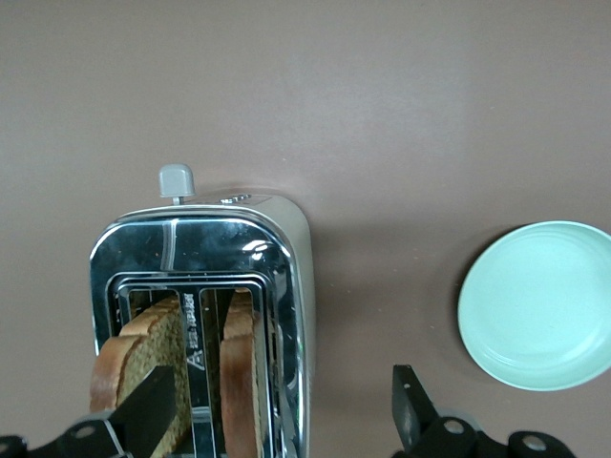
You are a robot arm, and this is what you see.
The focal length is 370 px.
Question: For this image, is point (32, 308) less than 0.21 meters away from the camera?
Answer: Nope

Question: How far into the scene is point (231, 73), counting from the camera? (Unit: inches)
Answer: The depth of point (231, 73) is 15.9 inches.

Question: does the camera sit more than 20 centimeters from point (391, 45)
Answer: Yep

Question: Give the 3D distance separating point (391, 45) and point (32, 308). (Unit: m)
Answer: From point (391, 45) to point (32, 308) it is 0.529 meters.

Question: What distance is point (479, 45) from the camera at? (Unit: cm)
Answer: From the lens, point (479, 45) is about 38.8 centimeters away.

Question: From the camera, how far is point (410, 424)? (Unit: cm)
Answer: The distance between the lens and point (410, 424) is 12.2 centimeters.

